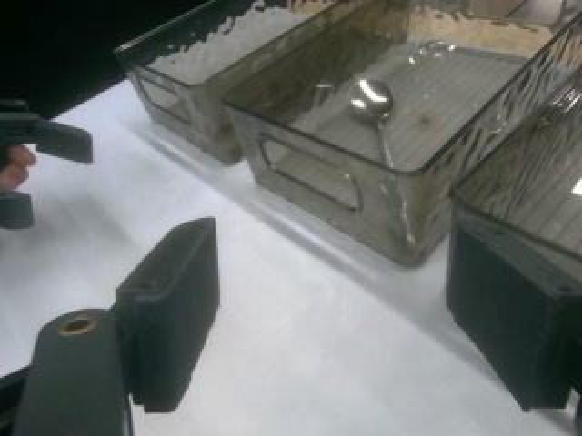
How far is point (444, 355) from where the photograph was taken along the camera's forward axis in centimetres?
19.6

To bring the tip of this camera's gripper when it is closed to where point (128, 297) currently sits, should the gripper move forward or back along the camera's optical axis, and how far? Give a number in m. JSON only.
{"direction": "back", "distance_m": 0.045}

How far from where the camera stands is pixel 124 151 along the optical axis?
39.6cm

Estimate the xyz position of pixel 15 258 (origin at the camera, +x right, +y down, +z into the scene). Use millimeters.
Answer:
(-221, 33, 319)

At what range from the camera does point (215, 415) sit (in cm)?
20.0

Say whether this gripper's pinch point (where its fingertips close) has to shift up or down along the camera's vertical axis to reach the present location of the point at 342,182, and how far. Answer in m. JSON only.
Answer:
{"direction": "up", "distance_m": 0.029}

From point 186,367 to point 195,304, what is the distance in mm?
12

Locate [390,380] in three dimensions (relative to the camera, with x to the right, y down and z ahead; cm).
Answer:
(4.9, 8.0, 19.3)

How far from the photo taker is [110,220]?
1.072 feet

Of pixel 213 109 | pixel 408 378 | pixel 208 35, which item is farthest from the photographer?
pixel 208 35

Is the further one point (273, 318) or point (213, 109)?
point (213, 109)

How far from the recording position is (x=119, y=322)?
0.066 metres

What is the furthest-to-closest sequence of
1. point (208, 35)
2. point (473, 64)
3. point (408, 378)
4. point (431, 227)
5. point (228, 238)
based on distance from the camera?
point (208, 35)
point (473, 64)
point (228, 238)
point (431, 227)
point (408, 378)

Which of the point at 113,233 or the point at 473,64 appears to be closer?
the point at 113,233

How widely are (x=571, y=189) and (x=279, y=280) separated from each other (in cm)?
19.2

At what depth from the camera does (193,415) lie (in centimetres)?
20.2

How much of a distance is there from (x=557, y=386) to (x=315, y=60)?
11.46 inches

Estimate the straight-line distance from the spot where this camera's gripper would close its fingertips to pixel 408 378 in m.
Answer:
0.117

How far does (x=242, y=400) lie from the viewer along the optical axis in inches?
7.96

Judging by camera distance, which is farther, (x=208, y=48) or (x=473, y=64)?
(x=208, y=48)

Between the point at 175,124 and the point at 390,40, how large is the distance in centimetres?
22.4

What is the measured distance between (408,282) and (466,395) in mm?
66

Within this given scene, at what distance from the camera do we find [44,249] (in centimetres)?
31.8

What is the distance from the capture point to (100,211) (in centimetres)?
33.7

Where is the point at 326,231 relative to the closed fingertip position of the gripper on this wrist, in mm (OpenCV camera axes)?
(13, 3, 155)

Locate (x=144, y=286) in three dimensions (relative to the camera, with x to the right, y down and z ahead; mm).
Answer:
(-25, 12, 69)

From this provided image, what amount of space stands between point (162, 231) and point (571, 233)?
0.272 metres
